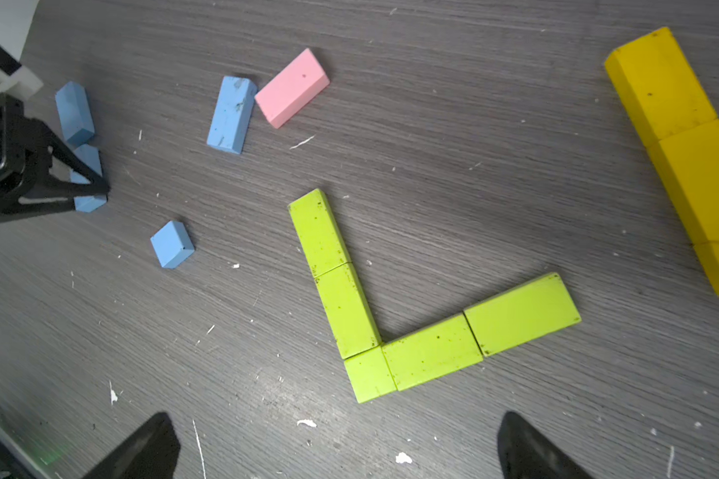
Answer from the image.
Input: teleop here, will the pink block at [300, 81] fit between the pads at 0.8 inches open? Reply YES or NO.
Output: NO
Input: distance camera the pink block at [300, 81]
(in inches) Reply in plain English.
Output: The pink block at [300, 81] is at a depth of 10.8 inches.
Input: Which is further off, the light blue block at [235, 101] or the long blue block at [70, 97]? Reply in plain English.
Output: Between the light blue block at [235, 101] and the long blue block at [70, 97], the greater distance from the camera belongs to the long blue block.
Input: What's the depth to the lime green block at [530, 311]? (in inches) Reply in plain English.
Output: The distance between the camera and the lime green block at [530, 311] comes out to 8.1 inches.
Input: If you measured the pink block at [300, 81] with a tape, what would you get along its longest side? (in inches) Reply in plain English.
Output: The longest side of the pink block at [300, 81] is approximately 2.4 inches.
